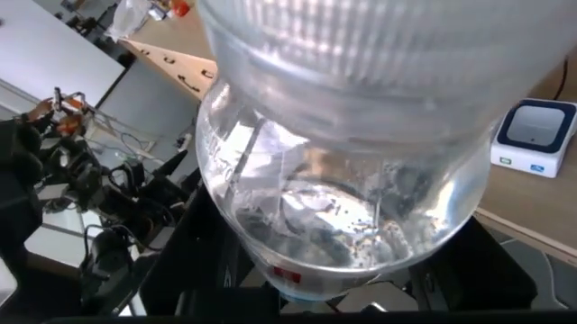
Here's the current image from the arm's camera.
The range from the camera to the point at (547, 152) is 46.0 centimetres.
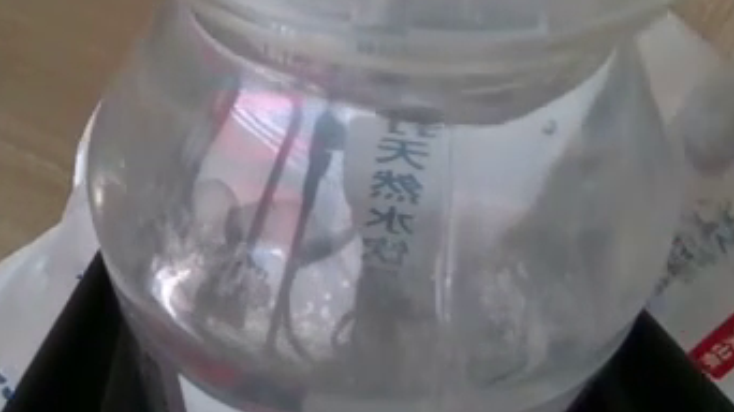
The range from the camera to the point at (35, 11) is 33.9 centimetres.
